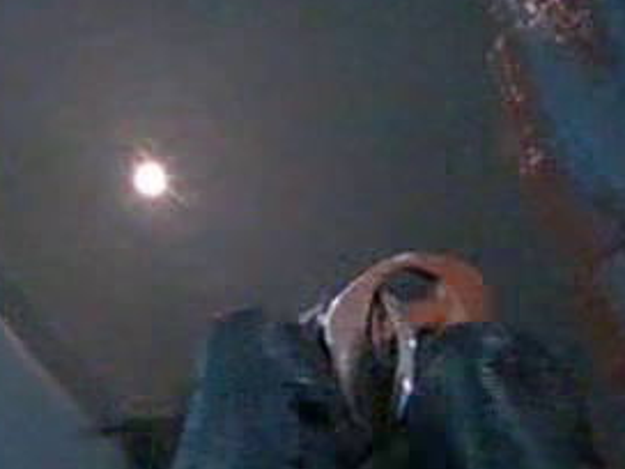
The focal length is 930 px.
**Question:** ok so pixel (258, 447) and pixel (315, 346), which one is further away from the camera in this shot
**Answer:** Pixel (315, 346) is the farther one.

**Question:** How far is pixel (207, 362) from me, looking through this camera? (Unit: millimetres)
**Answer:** Approximately 83 mm.

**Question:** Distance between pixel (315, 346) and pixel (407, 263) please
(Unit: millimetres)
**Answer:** Roughly 25 mm.

